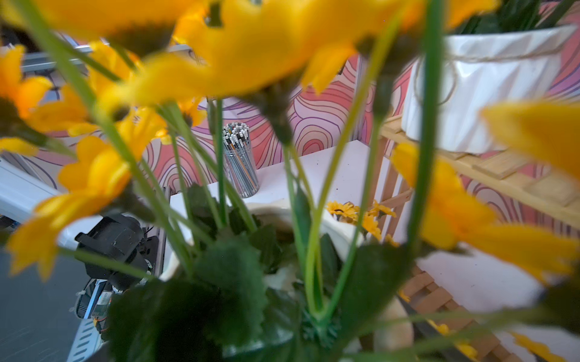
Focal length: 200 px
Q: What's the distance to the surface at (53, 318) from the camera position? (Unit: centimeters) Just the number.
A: 38.0
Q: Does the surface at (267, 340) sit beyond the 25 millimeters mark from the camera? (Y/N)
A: Y
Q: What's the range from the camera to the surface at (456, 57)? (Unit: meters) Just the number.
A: 0.155
